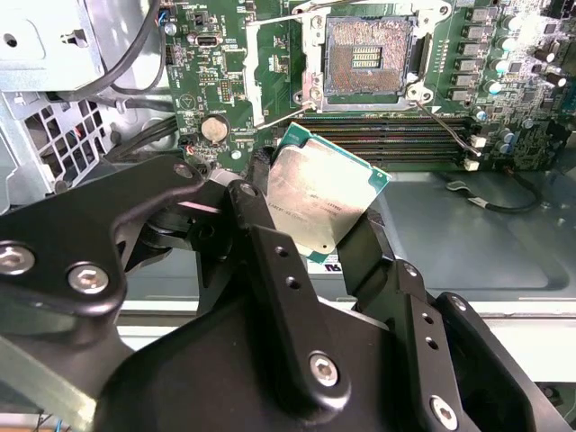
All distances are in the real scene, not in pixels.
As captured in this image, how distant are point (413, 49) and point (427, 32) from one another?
0.040ft

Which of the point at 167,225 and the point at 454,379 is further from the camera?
the point at 167,225

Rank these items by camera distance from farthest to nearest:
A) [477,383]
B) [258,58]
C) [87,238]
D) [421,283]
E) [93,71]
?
1. [258,58]
2. [93,71]
3. [421,283]
4. [477,383]
5. [87,238]

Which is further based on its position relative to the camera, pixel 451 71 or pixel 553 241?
pixel 451 71

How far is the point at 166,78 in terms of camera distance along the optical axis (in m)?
0.274

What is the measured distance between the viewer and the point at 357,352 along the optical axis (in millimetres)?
82

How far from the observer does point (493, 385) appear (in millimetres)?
90

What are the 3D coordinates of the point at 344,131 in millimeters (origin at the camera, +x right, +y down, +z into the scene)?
(45, -63, 277)

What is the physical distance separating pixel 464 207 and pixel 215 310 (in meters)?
0.237

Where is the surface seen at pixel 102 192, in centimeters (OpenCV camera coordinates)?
(-4.5, -0.5, 8.6)

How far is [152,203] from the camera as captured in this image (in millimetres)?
92

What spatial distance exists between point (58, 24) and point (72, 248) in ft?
0.504

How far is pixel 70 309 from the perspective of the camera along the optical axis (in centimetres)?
5.9

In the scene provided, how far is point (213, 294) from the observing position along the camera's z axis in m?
0.106

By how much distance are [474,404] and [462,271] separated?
13.0 cm

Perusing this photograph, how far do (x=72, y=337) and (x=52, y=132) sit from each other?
21.5 centimetres

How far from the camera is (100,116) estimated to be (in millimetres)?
282

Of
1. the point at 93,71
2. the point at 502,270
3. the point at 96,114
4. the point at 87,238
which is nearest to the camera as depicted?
the point at 87,238

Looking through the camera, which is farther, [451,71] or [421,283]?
[451,71]

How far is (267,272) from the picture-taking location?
3.23 inches

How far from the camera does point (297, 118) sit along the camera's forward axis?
0.895 feet

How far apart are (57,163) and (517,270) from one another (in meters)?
0.295

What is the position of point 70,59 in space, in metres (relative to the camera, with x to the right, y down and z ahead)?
(-0.108, -0.077, 0.176)
